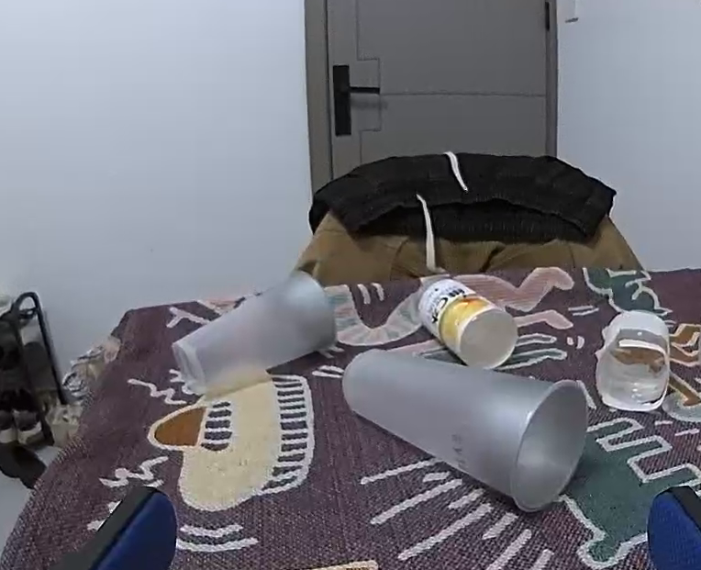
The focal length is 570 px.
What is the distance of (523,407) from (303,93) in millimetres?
1642

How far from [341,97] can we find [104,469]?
1.602 metres

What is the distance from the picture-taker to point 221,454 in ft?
1.374

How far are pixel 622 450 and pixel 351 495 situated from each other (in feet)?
0.679

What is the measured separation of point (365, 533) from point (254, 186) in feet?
5.340

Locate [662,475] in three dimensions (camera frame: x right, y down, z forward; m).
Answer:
(0.222, 0.135, 0.343)

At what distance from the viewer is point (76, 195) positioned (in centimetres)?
174.8

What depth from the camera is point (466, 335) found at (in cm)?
51.1

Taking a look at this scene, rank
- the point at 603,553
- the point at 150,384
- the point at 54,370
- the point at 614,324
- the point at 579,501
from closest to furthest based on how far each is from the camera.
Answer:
the point at 603,553 → the point at 579,501 → the point at 614,324 → the point at 150,384 → the point at 54,370

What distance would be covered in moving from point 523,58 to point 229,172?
3.577 ft

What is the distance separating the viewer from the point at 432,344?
23.39 inches

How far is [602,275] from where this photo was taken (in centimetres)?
69.4

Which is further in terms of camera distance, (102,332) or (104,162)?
(102,332)

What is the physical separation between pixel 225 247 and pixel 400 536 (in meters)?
1.655

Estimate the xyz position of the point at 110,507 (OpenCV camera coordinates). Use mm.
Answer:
(-171, 150, 348)

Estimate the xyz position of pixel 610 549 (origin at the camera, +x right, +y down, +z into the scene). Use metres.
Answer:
(0.153, 0.157, 0.284)

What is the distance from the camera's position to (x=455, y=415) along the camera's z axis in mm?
351

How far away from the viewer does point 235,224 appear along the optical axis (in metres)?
1.872

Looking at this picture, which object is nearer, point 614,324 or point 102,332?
point 614,324

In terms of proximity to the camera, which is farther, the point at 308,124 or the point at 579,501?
the point at 308,124

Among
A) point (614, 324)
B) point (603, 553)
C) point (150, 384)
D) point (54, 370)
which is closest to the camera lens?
point (603, 553)

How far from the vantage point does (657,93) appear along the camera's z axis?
1314 millimetres

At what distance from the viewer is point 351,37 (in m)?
1.732
